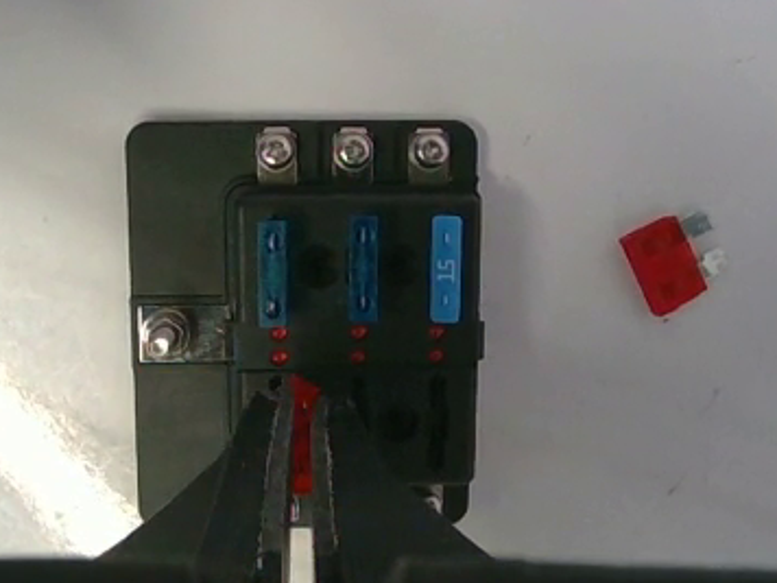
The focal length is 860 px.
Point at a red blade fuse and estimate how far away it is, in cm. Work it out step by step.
Location: (673, 271)
Edge pixels: (659, 218), (694, 298)
Span in the image = √((694 - 659)² + (298 - 218)²) = 87 px
Physical span ≈ 1.9 cm
Distance = focal length · physical span / span in the image = 860 · 1.9 / 87 = 18.8 cm
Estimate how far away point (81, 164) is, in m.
0.176
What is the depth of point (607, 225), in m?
0.181
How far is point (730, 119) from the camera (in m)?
0.178
